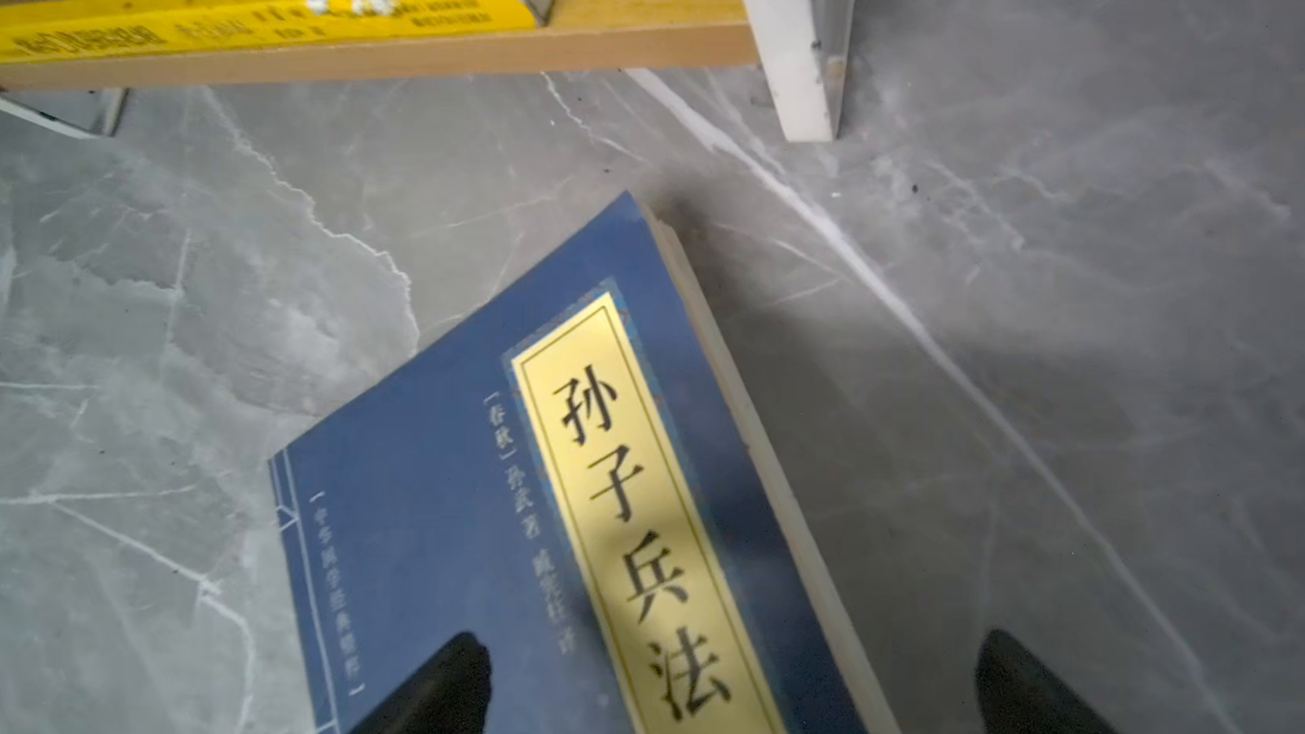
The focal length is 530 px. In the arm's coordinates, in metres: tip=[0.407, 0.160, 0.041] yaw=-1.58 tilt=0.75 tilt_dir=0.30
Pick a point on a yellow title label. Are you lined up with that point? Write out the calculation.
Yellow title label: at (646, 538)
Spot straight below the gripper: (729, 646)
Error right in the picture ≈ -0.017 m
Error up in the picture ≈ 0.018 m
Picture right, in the arm's axes = (cos(yaw), sin(yaw)) = (cos(-1.58), sin(-1.58)) = (-0.009, -1.000)
Picture up, in the arm's axes = (-sin(yaw), cos(yaw)) = (1.000, -0.009)
Move = error right × picture right + error up × picture up = -0.017 × (-0.009, -1.000) + 0.018 × (1.000, -0.009) = (0.018, 0.017) m
New position = tip + move = (0.407, 0.160) + (0.018, 0.017) = (0.425, 0.177) m
Distance to move = √(0.018² + 0.017²) = 0.025 m
Lined up (within 0.02 m)? 0.025 ≥ 0.02, so no
